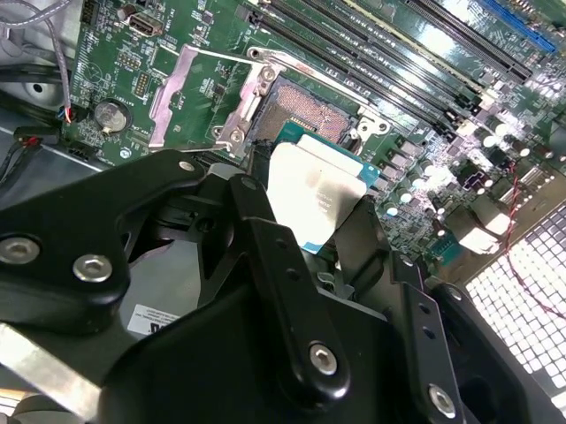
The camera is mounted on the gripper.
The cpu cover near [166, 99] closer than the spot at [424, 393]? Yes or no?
No
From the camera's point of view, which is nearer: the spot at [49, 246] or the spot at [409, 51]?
The spot at [49, 246]
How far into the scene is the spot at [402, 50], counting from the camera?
About 202 millimetres
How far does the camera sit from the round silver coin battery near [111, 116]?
About 226 millimetres
